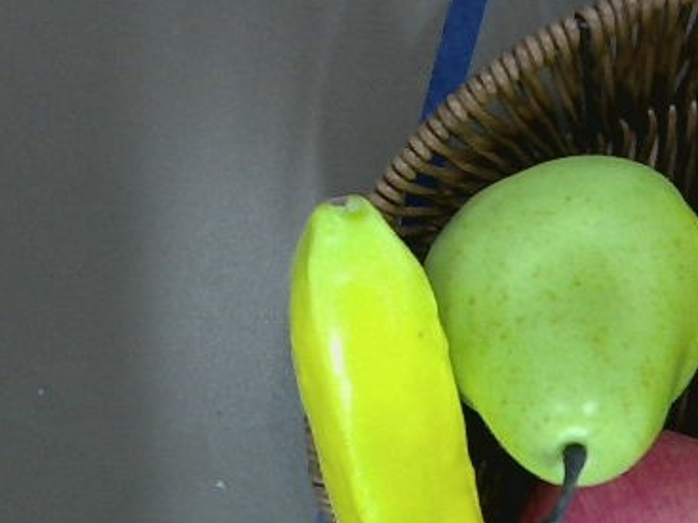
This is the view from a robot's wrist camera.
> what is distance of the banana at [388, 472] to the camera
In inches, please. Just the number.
7.8
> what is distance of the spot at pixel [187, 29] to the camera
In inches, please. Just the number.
9.5
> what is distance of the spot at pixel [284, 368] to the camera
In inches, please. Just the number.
10.8
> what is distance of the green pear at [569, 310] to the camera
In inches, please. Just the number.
7.4
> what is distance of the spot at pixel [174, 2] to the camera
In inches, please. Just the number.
9.4
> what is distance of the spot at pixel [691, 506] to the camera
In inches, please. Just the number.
8.4
